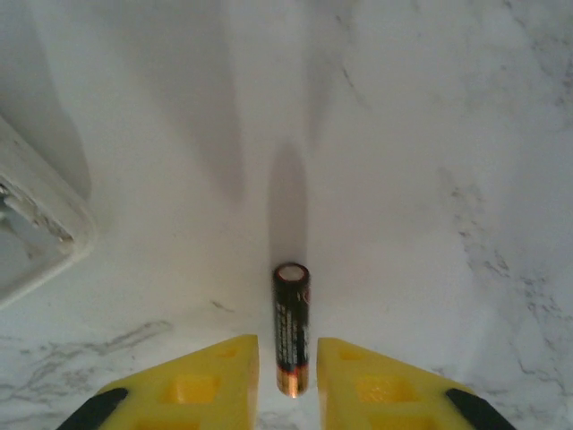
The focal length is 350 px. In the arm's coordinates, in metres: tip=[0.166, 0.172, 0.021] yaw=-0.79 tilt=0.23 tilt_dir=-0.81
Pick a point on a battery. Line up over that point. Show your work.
Battery: pixel (291, 327)
Going straight down, the gripper lands at: (284, 339)
Offset right in the image ≈ 0.002 m
Offset up in the image ≈ 0.005 m
Image right, in the arm's axes = (cos(yaw), sin(yaw)) = (cos(-0.79), sin(-0.79)) = (0.704, -0.710)
Image up, in the arm's axes = (-sin(yaw), cos(yaw)) = (0.710, 0.704)
Move = offset right * image right + offset up * image up = 0.002 * (0.704, -0.710) + 0.005 * (0.710, 0.704) = (0.005, 0.002) m
Target = tip + move = (0.166, 0.172) + (0.005, 0.002) = (0.171, 0.174) m
Length of the move = sqrt(0.005^2 + 0.002^2) = 0.005 m
Lined up to begin with (within 0.02 m)? 0.005 < 0.02, so yes
